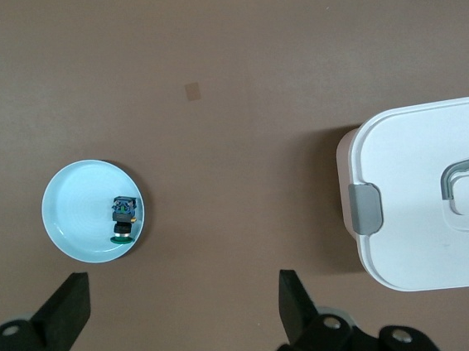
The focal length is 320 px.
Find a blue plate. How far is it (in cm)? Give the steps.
Pixel: (67, 218)
Edge pixels: (41, 211), (143, 211)
Span in the image = 143 − 41 = 102 px
Real span ≈ 18.4 cm
Distance from the camera = focal length × real span ÷ span in the image = 320 × 18.4 ÷ 102 = 57.7 cm
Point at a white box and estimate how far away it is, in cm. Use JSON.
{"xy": [410, 193], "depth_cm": 39.4}
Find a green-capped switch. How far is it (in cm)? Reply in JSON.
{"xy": [124, 217], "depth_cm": 54.7}
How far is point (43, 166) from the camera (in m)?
0.582
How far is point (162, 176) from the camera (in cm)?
57.0
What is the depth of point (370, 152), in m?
0.392
